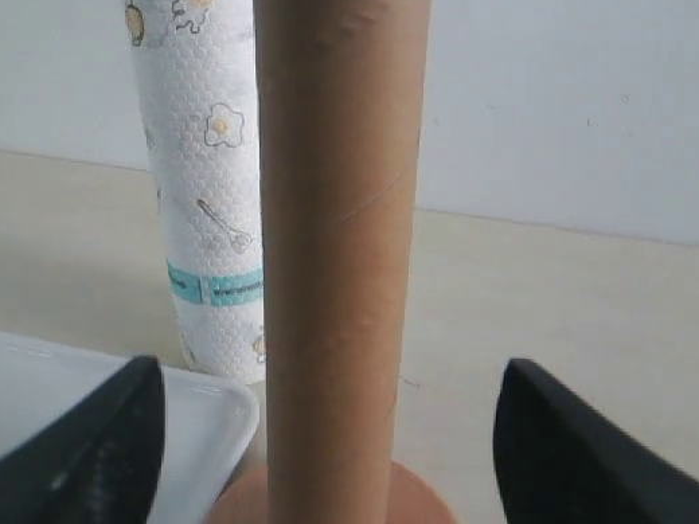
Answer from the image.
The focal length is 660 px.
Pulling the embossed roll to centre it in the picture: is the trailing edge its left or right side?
left

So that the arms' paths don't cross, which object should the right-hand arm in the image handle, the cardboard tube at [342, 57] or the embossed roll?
the cardboard tube

